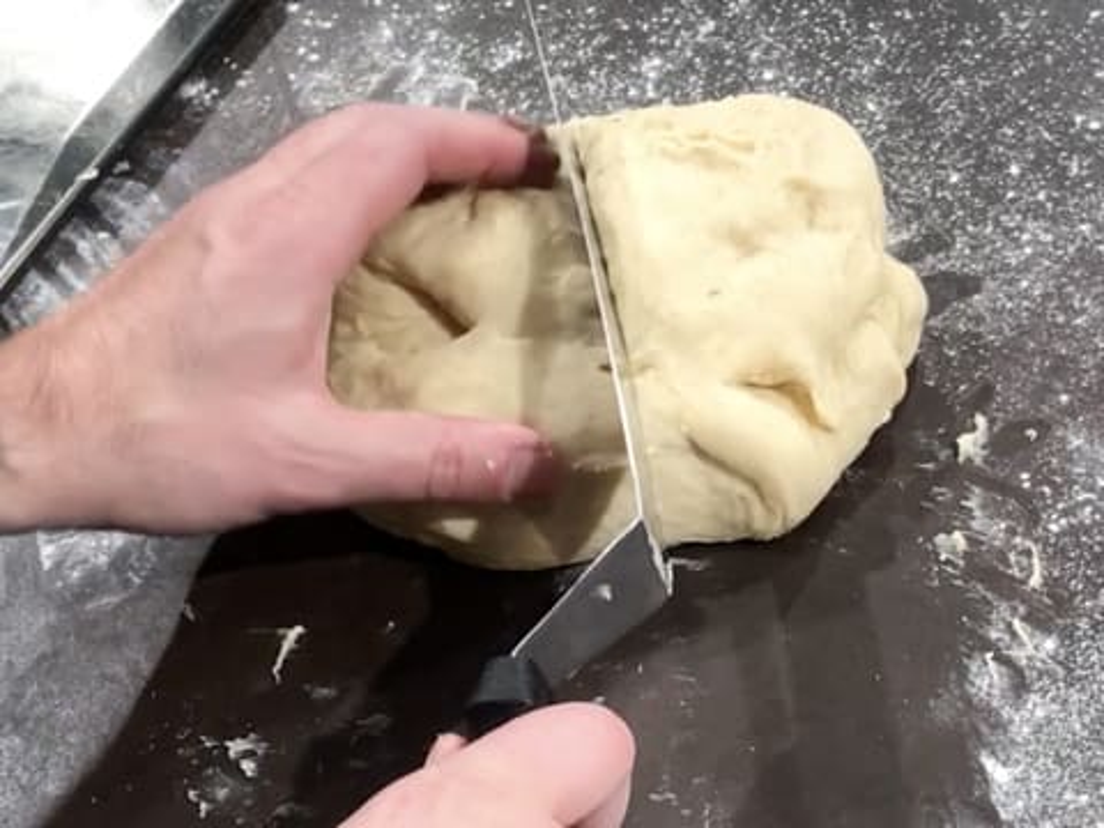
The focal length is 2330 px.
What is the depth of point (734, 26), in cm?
89.3
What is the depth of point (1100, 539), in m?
0.756
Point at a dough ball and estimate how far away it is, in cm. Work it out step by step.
Pixel: (693, 309)
Opposite edges: (343, 401), (905, 267)
Size in pixels = sqrt((905 - 343)^2 + (401 - 267)^2) = 578 px
Physical size: about 18.4 cm
Depth = focal length * physical size / size in pixels = 2330 * 18.4 / 578 = 74.2 cm
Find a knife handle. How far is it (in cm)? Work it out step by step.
Pixel: (504, 695)
Opposite edges: (458, 732), (539, 668)
Size in pixels = sqrt((539 - 458)^2 + (732 - 668)^2) = 103 px
Physical size: about 2.8 cm
Depth = focal length * physical size / size in pixels = 2330 * 2.8 / 103 = 63.3 cm
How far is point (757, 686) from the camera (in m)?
0.745
